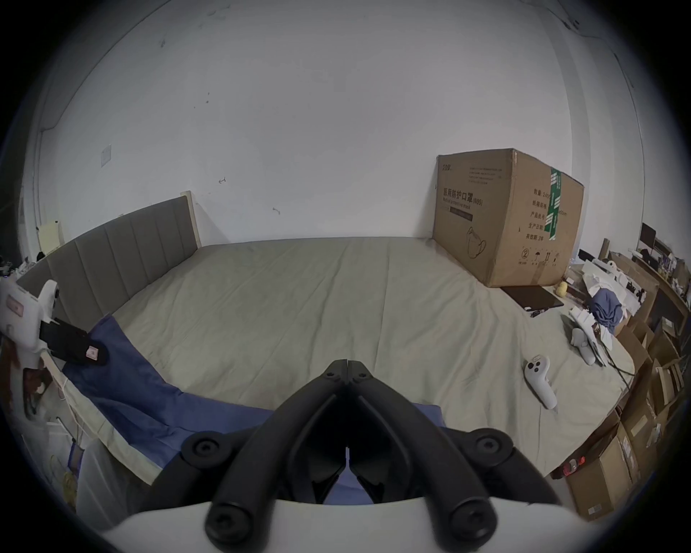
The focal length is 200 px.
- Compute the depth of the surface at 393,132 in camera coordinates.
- about 90.3 cm
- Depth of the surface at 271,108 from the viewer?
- about 82.3 cm
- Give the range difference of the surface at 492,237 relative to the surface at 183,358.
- about 24.5 cm
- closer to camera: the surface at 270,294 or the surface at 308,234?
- the surface at 270,294
